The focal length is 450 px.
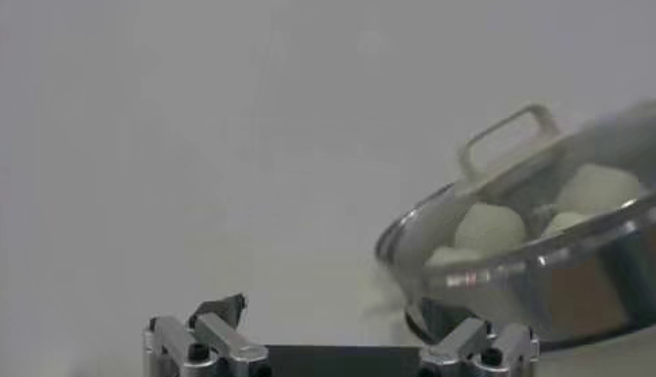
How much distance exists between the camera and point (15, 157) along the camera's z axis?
664 millimetres

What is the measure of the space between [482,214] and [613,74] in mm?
403

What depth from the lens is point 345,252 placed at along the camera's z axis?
69.6 cm

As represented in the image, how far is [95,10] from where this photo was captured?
66.1 cm

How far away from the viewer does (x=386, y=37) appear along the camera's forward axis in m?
0.69

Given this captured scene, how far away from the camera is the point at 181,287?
683mm

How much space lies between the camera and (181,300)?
0.68 meters

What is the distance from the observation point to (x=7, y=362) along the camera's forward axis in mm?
670

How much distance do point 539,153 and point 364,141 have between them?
10.27 inches

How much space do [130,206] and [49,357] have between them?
26.7cm

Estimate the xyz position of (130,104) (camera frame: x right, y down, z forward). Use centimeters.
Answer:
(-30.2, -12.8, 67.1)

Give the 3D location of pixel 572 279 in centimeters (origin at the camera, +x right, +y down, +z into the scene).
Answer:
(15.6, 5.8, 28.5)

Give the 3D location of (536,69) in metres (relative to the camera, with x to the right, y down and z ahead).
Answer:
(0.317, -0.181, 0.686)

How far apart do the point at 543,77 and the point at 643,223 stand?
0.47m

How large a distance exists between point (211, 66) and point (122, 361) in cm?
47.8

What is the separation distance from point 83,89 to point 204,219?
0.886 feet

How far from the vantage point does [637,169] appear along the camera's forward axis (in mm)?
427

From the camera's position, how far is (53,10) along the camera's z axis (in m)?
0.66
